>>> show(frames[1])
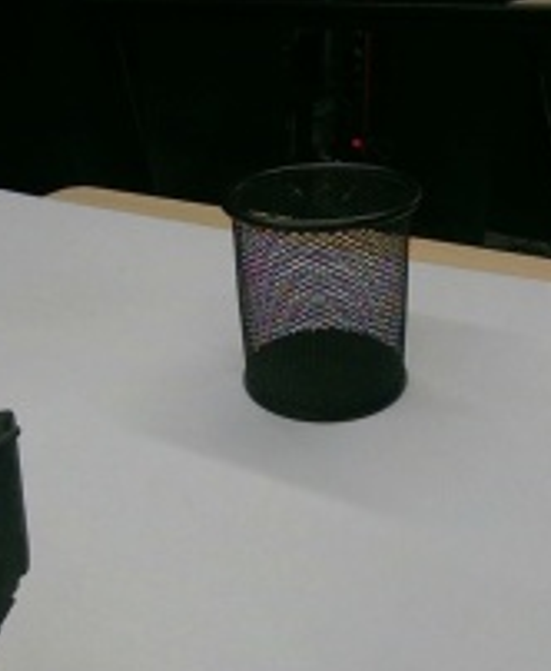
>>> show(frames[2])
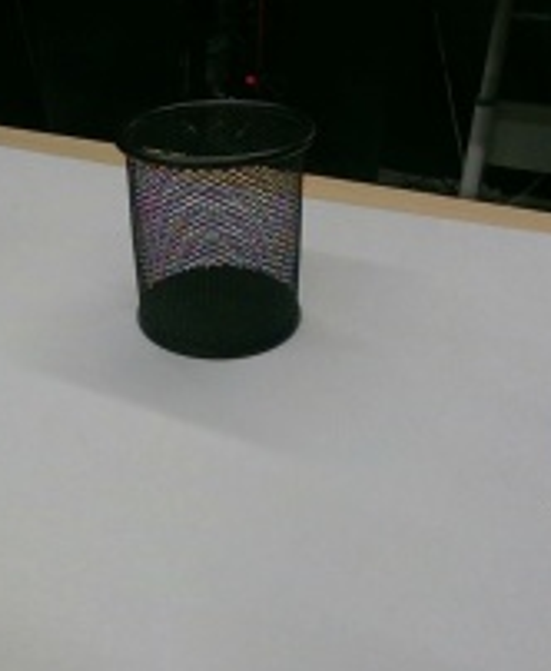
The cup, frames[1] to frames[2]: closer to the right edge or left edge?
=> left edge
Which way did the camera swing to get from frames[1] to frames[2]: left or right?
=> right
